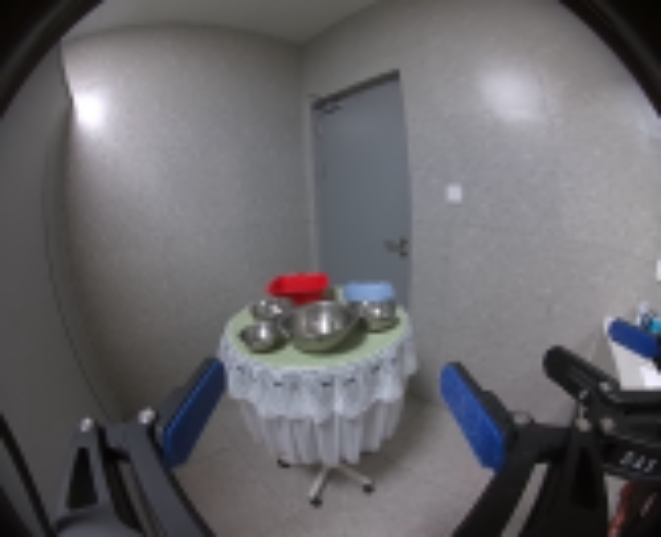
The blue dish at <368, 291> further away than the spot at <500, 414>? Yes.
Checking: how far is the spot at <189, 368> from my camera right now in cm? 157.4 cm.
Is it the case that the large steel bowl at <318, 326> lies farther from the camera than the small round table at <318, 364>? Yes.
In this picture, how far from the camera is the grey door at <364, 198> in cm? 166.5 cm.
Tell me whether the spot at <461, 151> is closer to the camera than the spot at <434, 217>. Yes.
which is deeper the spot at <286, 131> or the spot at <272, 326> The spot at <286, 131>.
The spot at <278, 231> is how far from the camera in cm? 190.1 cm.
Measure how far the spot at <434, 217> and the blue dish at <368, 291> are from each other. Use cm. 66.3 cm.
